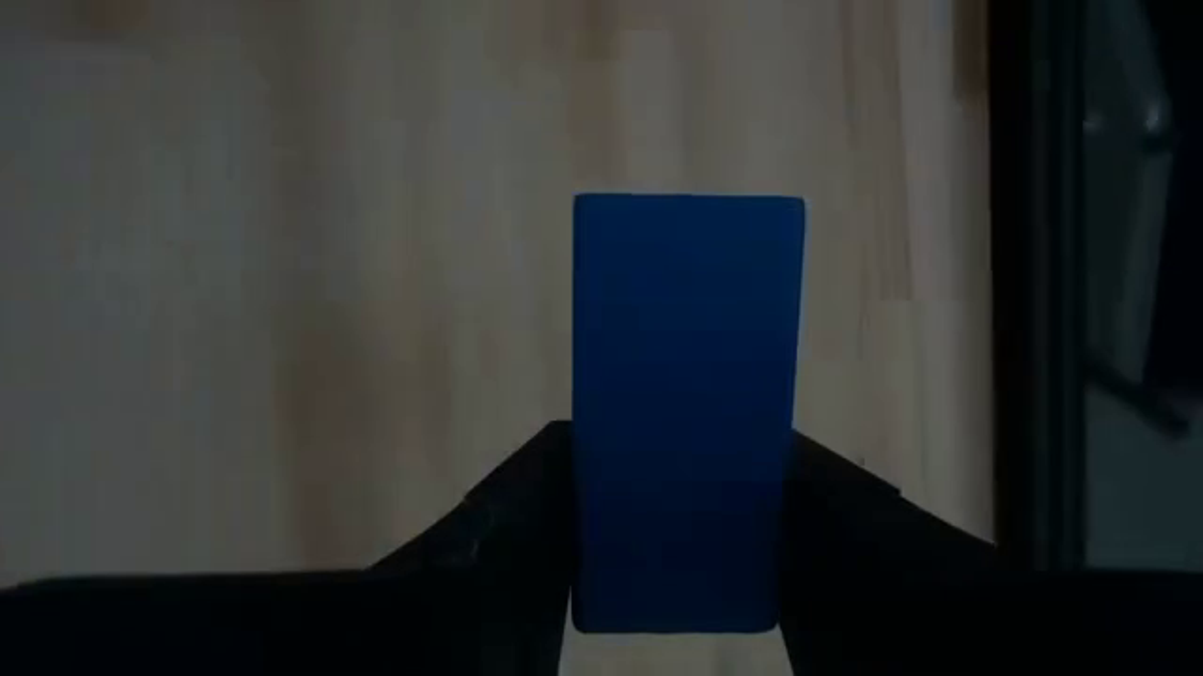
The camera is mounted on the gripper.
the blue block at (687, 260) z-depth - 3.0 in
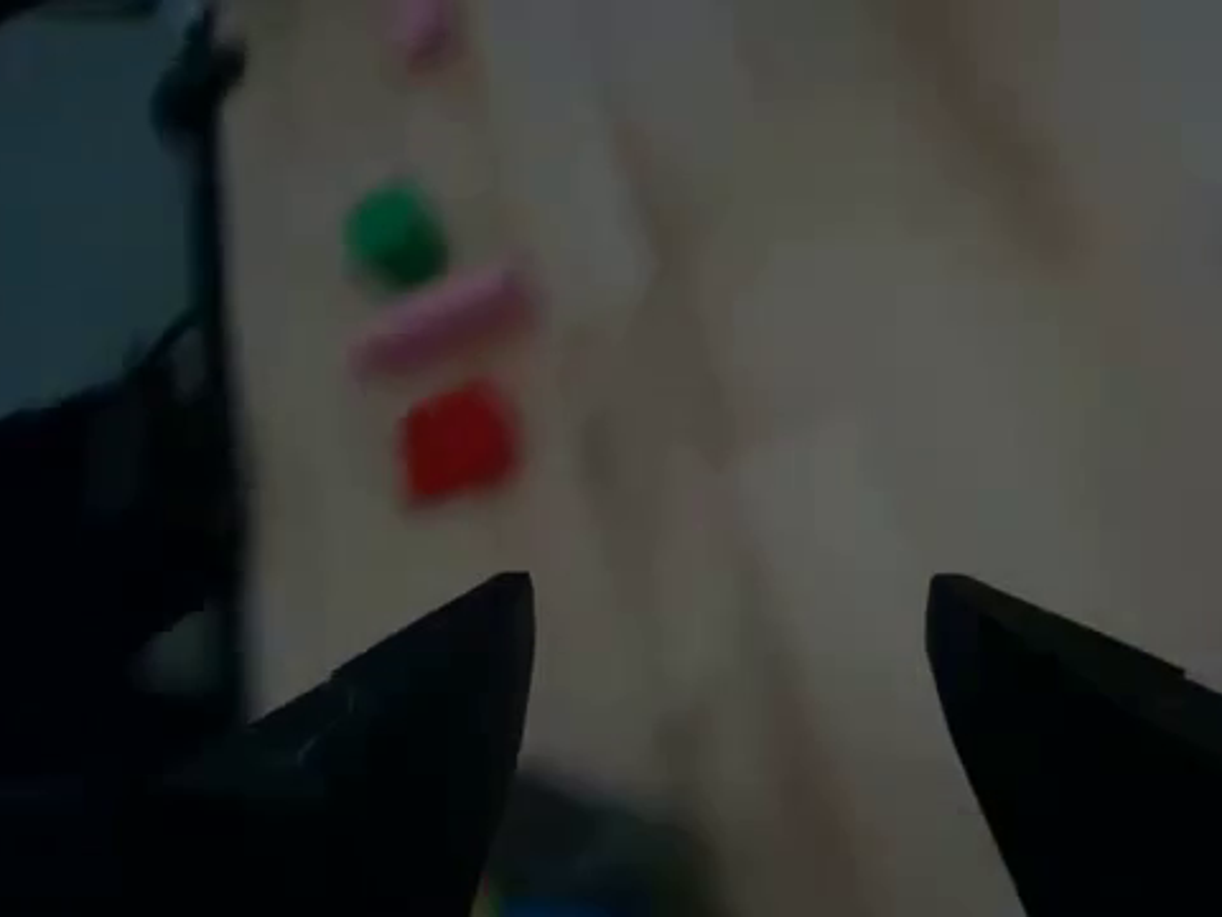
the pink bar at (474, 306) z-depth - 12.6 in
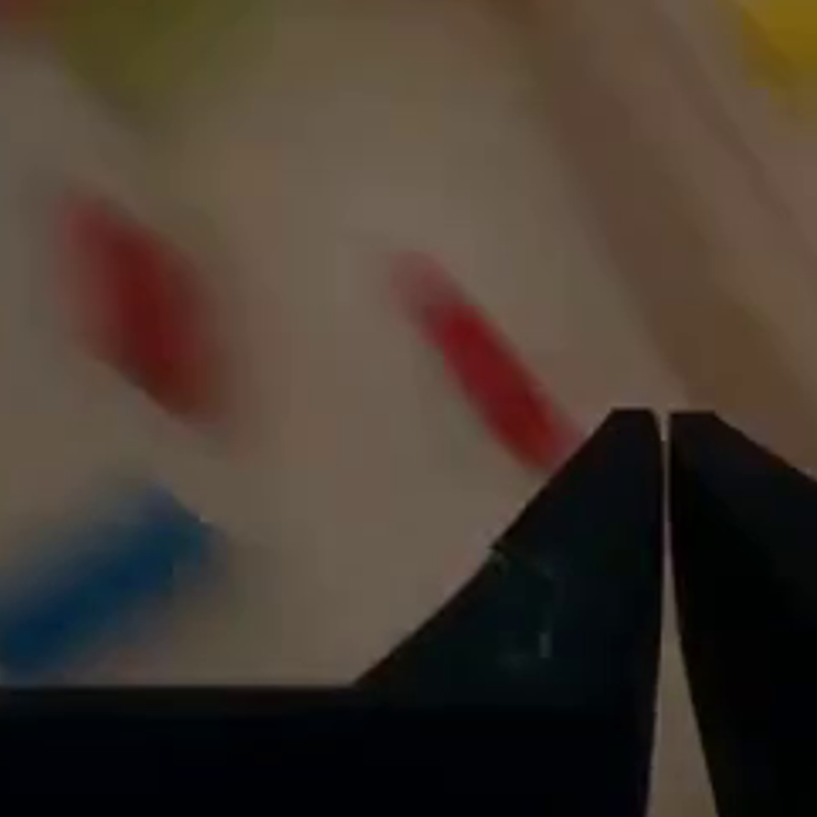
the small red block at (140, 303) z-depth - 13.0 in
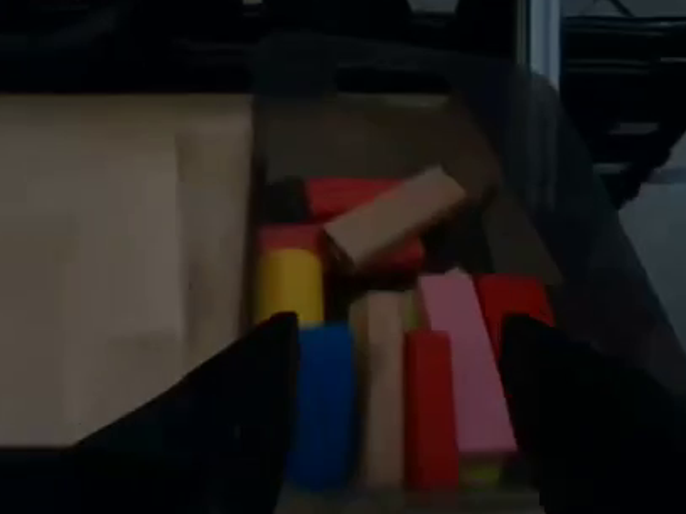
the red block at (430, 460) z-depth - 6.4 in
